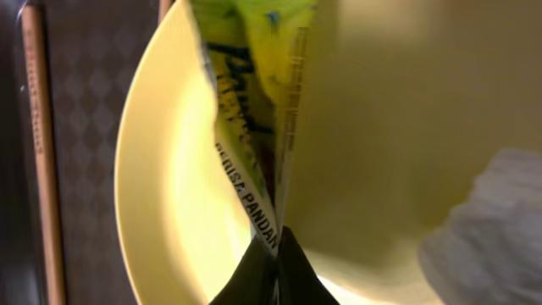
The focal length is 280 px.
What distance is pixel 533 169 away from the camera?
0.07 m

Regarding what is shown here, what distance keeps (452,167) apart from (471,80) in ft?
0.08

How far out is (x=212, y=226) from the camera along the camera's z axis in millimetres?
112

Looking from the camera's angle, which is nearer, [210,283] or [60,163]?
[210,283]

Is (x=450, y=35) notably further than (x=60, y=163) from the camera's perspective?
No

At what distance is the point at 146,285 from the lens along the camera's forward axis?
10.9 centimetres

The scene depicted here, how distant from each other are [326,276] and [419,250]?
0.109ft

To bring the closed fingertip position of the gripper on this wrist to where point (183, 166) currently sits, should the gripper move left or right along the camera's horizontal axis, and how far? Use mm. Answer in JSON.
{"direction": "left", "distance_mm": 34}

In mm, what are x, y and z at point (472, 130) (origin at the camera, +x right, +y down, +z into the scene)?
(59, -6, 79)

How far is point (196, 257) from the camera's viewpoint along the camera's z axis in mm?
116

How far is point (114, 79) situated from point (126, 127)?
0.04 m

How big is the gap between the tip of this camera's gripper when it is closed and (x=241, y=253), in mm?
19

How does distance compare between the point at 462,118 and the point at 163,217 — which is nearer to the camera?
the point at 462,118

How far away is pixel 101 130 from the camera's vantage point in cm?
13.1

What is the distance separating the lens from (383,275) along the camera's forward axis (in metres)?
0.09

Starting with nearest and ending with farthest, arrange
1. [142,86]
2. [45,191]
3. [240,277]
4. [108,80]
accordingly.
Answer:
[240,277]
[142,86]
[108,80]
[45,191]

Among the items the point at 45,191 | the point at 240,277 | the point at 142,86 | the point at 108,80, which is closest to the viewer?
the point at 240,277

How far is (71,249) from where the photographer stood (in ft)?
0.49

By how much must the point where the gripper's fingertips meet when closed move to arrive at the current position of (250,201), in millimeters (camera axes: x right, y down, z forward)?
(-5, -19, -10)

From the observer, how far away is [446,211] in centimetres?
8.3

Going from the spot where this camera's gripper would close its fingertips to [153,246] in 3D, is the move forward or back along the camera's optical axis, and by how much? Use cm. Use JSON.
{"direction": "forward", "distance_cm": 1.8}

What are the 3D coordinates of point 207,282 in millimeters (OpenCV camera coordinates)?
(-26, 56, 116)

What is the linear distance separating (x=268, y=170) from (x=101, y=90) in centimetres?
9.5

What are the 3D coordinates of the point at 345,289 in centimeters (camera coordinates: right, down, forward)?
(2.7, 4.9, 9.7)

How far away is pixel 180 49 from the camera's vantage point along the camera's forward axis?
9.3 centimetres

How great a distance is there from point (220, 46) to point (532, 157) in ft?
0.31

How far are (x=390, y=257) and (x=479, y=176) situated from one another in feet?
0.12
